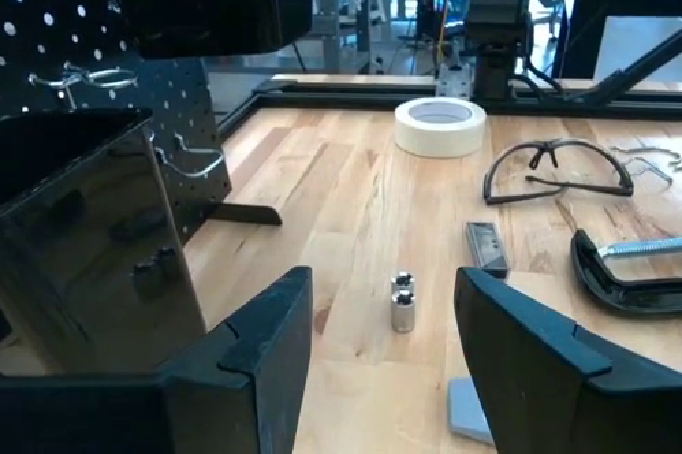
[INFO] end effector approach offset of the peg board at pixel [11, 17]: 147 mm
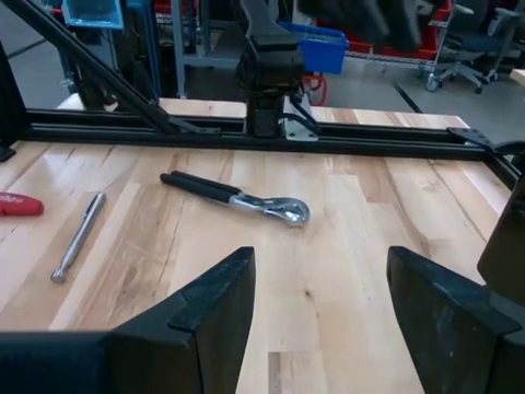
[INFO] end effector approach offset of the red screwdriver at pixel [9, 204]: 258 mm
